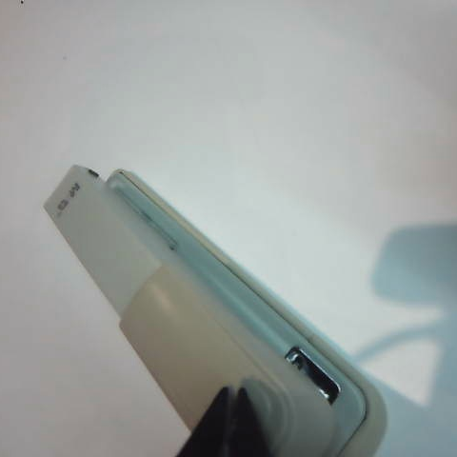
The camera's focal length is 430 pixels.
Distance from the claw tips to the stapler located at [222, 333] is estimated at 0.9 inches.
